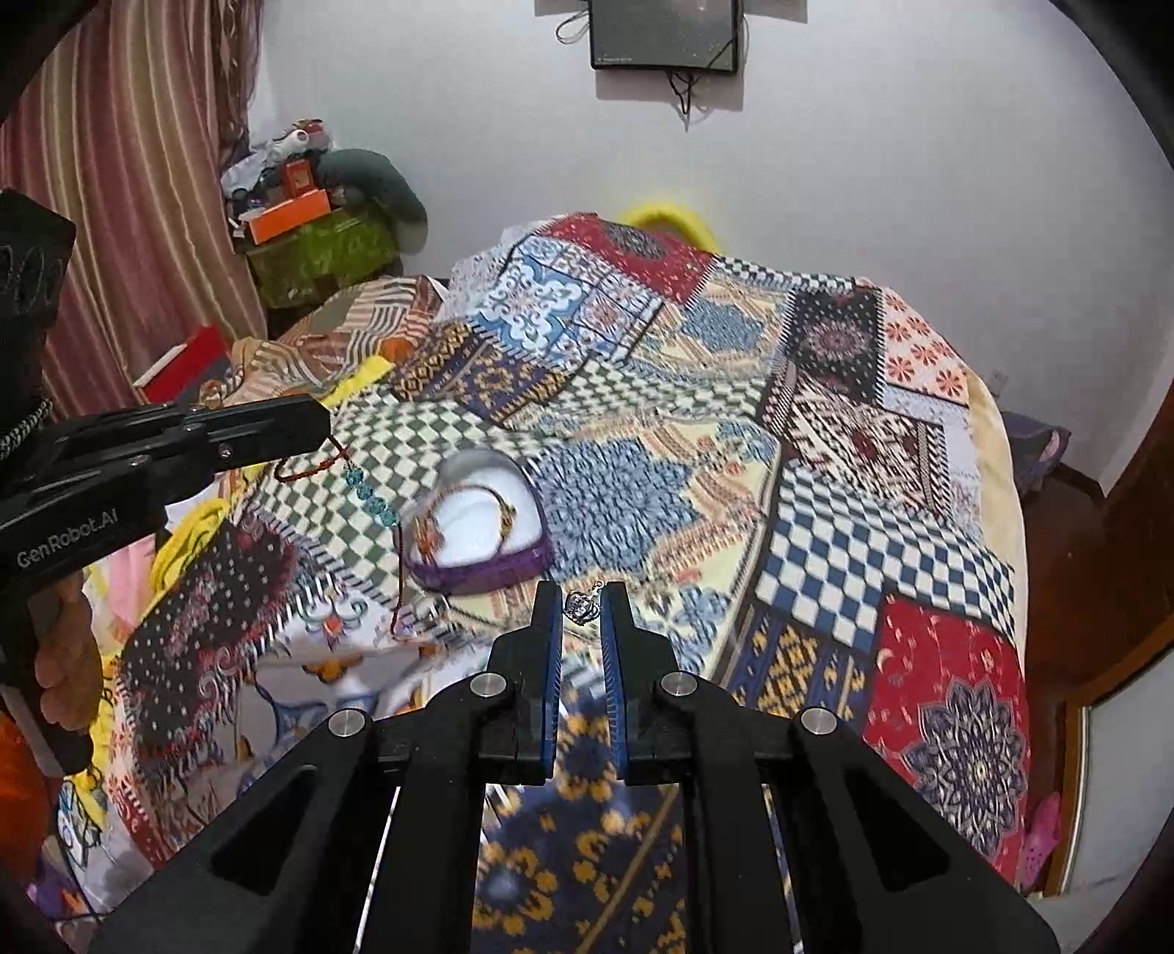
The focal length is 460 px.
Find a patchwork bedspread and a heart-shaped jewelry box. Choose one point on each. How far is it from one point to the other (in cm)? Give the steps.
Patchwork bedspread: pixel (784, 461), depth ≈ 32.1 cm
Heart-shaped jewelry box: pixel (475, 534), depth ≈ 28.5 cm
Gap in the image plane ≈ 23.0 cm
Depth gap = 32.1 - 28.5 = 3.6 cm
Distance = √(gap in the image plane² + depth gap²) = √(23.0² + 3.6²) = 23.3 cm
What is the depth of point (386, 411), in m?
0.415
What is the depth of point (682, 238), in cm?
118.5
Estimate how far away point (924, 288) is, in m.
0.953
